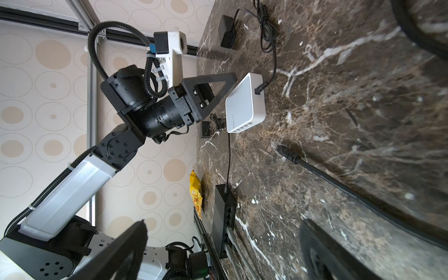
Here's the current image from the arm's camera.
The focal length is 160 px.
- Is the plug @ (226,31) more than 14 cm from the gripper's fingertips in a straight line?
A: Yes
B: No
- A
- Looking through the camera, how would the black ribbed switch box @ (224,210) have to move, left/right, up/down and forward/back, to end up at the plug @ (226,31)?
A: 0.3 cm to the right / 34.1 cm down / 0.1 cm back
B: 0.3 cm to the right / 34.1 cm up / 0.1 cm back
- B
